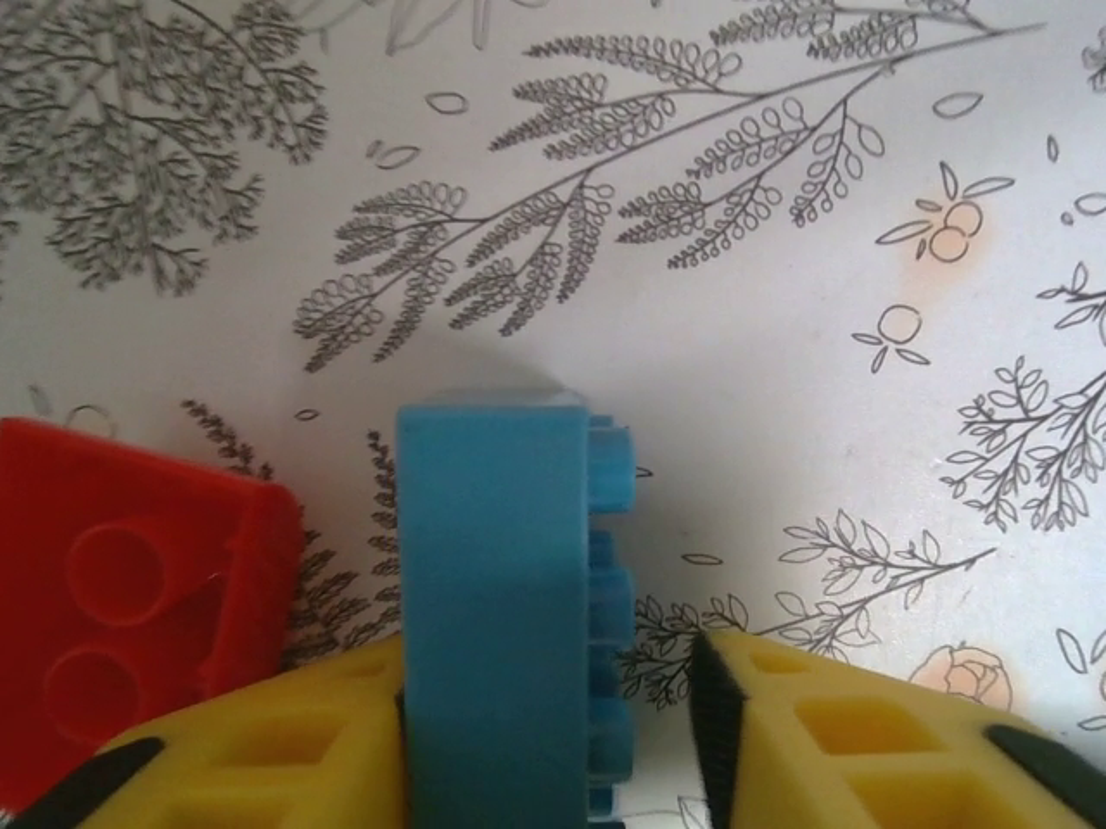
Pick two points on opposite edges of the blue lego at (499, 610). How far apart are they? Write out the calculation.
True span ≈ 2.5 cm
Opposite edges: (403, 610), (631, 610)
Span in the image = 631 − 403 = 228 px
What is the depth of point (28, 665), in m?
0.082
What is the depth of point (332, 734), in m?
0.069
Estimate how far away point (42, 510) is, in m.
0.080
